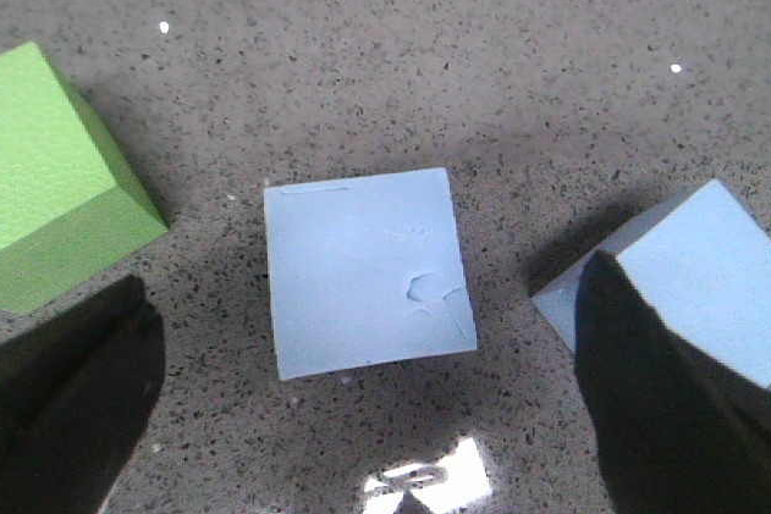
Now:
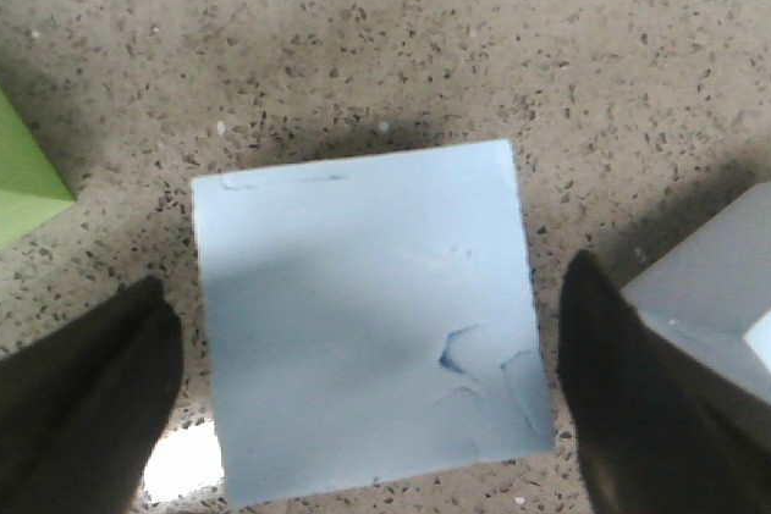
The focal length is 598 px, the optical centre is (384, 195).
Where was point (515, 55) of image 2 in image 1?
[461, 135]
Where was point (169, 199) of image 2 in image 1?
[230, 228]
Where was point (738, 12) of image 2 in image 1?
[610, 107]
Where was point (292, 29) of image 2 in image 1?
[315, 120]
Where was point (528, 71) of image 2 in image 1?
[471, 145]
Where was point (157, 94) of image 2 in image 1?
[226, 161]
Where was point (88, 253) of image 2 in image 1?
[175, 264]
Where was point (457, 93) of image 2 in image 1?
[424, 159]
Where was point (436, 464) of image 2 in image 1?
[406, 355]
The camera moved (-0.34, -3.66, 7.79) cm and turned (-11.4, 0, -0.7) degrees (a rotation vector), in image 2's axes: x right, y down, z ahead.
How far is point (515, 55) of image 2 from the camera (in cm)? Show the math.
Same point in image 1: (461, 135)
Lens distortion: small
With the camera's turn undone = (461, 135) rotated by (11.4, 0, 0.7) degrees = (466, 12)
Disparity in x = 466 − 515 = -49 px
Pixels from centre = 466 − 384 = 82 px
Depth = (focal length × move right − pixels from centre × move ahead) / disparity = (598 × (-0.34) − 82 × 7.79) / (-49) = (-203.32 − 638.78) / (-49) = -842.1 / (-49) = 17.2 cm
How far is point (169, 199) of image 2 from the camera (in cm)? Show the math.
Same point in image 1: (230, 228)
Lens distortion: small
With the camera's turn undone = (230, 228) rotated by (11.4, 0, 0.7) degrees = (229, 106)
Disparity in y = 106 − 199 = -93 px
Pixels from centre = 106 − 195 = -89 px
Depth = (focal length × move down − pixels from centre × move ahead) / disparity = (598 × (-3.66) − (-89) × 7.79) / (-93) = (-2188.68 − (-693.31)) / (-93) = -1495.37 / (-93) = 16.1 cm
